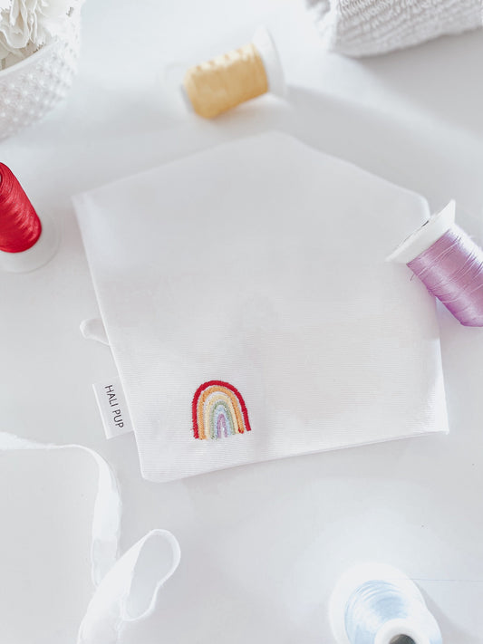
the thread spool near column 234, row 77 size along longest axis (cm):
5.4
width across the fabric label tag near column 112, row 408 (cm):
1.4
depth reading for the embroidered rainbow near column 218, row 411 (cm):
49.9
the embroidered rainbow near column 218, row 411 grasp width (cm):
2.8
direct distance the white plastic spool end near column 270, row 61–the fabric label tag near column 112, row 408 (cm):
19.6
